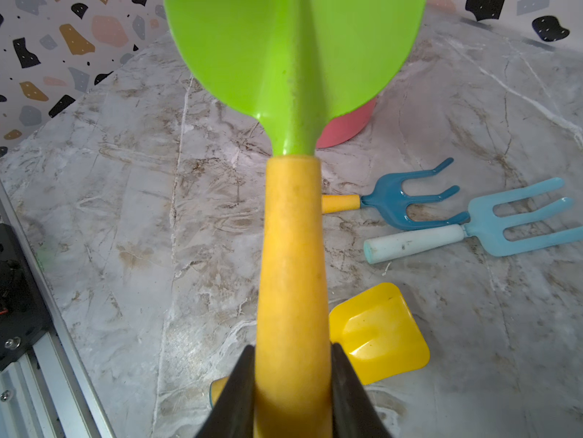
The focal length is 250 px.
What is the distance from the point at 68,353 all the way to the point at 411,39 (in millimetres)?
426

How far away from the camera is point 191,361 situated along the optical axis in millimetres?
269

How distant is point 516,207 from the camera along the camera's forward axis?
0.906 ft

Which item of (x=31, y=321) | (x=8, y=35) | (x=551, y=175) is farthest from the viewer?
(x=8, y=35)

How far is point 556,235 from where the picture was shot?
0.828 feet

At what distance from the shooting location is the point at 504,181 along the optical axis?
28.9cm

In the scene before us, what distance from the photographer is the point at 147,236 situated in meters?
0.34

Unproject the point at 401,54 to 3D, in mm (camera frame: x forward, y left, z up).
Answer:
(76, -34, 48)

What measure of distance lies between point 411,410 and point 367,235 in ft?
0.53

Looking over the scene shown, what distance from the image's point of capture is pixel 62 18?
0.46 meters

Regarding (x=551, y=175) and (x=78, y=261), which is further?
(x=78, y=261)

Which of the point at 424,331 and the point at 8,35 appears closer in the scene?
the point at 424,331

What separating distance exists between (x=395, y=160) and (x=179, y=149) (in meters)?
0.33

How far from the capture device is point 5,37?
424 mm

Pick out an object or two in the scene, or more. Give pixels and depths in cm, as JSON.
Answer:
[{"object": "spade", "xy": [293, 57], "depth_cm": 8.0}]

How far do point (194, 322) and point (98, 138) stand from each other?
0.36 metres

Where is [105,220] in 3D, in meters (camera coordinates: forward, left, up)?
(0.362, 0.273, -0.002)

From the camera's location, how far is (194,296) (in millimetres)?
297
